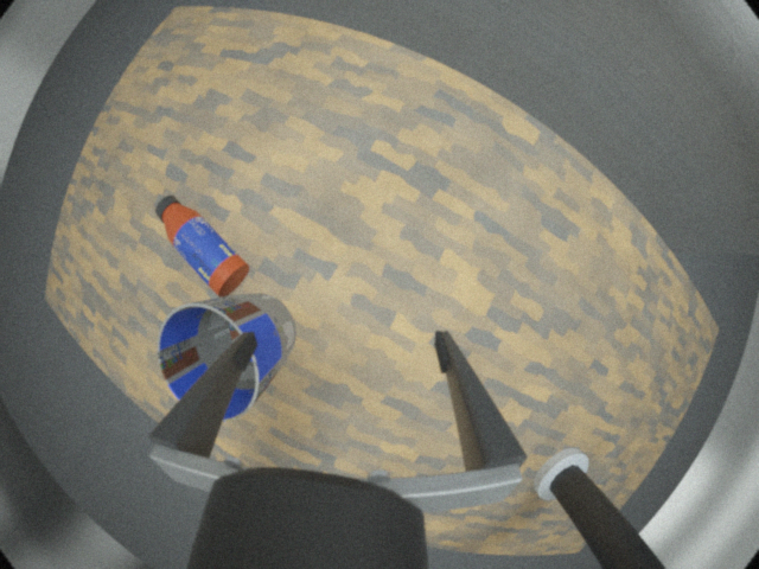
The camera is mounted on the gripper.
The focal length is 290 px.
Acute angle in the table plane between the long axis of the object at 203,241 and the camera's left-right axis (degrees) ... 42 degrees
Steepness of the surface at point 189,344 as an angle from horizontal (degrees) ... 88 degrees
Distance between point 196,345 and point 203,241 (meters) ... 0.098 m
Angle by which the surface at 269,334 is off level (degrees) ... 88 degrees
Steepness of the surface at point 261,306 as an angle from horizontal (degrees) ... 87 degrees
